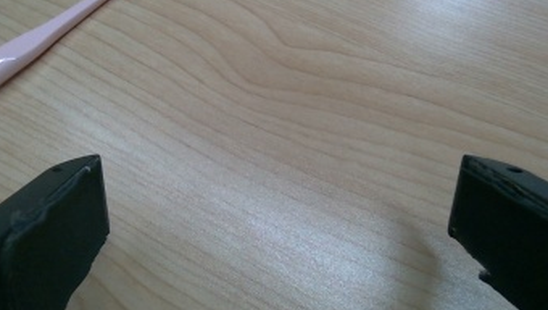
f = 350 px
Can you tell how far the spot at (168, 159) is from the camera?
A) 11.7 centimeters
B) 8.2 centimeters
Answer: A
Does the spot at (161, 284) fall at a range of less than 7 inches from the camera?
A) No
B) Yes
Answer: B
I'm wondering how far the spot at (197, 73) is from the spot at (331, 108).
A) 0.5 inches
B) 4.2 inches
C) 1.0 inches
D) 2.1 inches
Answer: D
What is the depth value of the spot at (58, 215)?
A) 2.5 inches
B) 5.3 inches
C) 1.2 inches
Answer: A
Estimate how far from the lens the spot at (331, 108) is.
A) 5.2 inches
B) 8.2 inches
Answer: A
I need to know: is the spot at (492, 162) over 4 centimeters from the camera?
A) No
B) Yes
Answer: B
